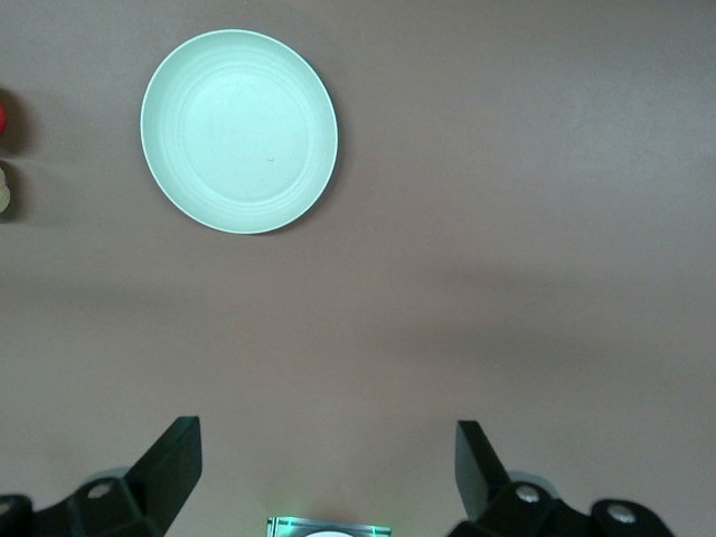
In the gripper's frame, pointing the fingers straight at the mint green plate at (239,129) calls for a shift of 13.0 cm left and 18.6 cm up.
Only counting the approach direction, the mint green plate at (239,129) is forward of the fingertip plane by 37.8 cm.
